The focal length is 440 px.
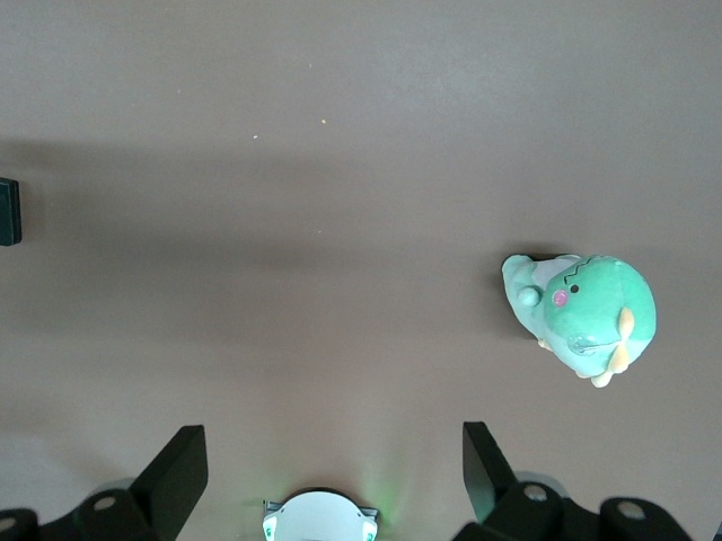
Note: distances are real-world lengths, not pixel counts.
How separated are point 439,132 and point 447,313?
0.776 ft

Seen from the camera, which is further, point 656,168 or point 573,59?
point 656,168

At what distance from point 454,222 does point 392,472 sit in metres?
0.411

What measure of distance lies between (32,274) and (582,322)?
670 millimetres

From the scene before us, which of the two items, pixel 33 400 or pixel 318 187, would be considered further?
pixel 33 400

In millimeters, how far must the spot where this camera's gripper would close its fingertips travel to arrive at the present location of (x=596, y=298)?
338

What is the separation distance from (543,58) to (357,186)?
0.254 m

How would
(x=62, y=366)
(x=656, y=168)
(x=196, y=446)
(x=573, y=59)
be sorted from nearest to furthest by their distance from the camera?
(x=196, y=446)
(x=573, y=59)
(x=656, y=168)
(x=62, y=366)

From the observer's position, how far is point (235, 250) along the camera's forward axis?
1.847 ft

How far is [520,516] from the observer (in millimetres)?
96

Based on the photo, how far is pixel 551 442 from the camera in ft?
2.193

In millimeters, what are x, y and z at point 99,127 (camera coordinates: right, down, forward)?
(-311, -171, 510)

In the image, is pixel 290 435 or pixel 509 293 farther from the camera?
pixel 290 435

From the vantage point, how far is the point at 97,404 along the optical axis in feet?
2.116

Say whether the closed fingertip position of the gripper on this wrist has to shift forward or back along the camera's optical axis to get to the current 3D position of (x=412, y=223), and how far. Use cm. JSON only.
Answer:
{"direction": "forward", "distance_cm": 38.6}

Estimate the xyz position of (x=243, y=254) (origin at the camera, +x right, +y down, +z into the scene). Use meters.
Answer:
(-0.156, -0.023, 0.565)

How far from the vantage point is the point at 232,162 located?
52.5cm

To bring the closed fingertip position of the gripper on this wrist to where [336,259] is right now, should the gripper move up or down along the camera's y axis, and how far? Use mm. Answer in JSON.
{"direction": "up", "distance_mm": 76}

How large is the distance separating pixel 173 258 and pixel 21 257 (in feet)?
0.654

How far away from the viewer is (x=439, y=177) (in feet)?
1.739

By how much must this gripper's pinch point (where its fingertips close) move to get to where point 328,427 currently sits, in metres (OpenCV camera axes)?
(-0.042, 0.176, 0.495)

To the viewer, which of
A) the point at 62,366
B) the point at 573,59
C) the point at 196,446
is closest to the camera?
the point at 196,446

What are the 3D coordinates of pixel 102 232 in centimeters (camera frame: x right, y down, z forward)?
(-33.5, -5.1, 55.4)

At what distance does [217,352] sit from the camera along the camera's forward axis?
2.016ft

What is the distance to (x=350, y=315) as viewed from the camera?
1.948 feet

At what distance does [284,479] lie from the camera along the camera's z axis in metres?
0.694

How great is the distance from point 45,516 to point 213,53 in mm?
784
